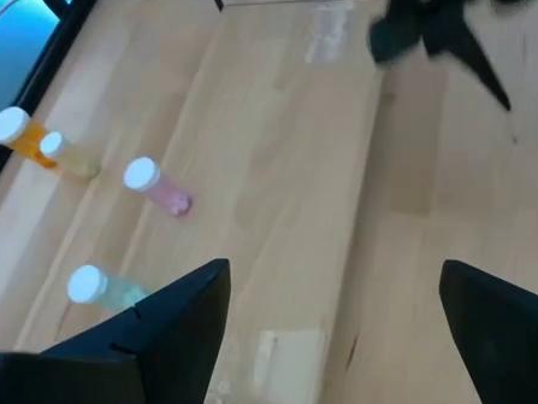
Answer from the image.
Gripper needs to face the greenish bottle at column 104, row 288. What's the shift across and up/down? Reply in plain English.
Aligning the claw with the greenish bottle at column 104, row 288 in the tool frame takes 15 centimetres to the left and 9 centimetres down.
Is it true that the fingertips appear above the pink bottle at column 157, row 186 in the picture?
No.
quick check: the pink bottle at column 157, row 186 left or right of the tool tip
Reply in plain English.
The side of the gripper that the pink bottle at column 157, row 186 is on is the left.
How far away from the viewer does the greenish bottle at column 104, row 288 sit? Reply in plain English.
Measured from the camera, the greenish bottle at column 104, row 288 is 27 centimetres away.
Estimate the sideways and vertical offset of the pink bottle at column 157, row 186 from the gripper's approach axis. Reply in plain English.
In the gripper's own frame, pointing the fingers straight at the pink bottle at column 157, row 186 calls for a shift of 12 centimetres to the left and 3 centimetres down.
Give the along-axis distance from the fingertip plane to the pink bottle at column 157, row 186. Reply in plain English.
Counting only the direction the gripper points, the pink bottle at column 157, row 186 is ahead of the jaw tips by 20 centimetres.
